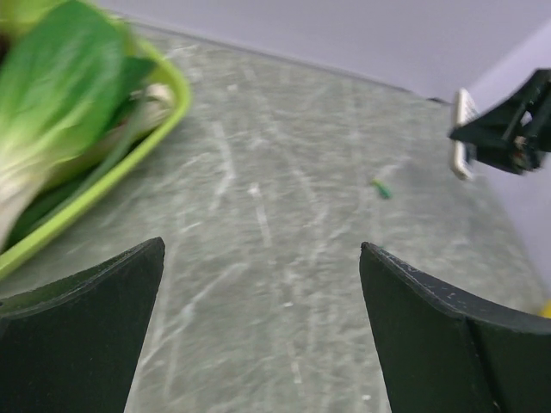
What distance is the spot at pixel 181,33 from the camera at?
56.7 cm.
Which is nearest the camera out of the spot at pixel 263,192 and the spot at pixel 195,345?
The spot at pixel 195,345.
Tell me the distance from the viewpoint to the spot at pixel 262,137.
53.1 cm.
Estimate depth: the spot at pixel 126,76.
28.1 cm.
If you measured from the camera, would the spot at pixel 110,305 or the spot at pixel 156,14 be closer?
The spot at pixel 110,305.
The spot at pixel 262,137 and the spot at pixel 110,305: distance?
45.4 cm.
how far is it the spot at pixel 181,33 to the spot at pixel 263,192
32.0 cm.
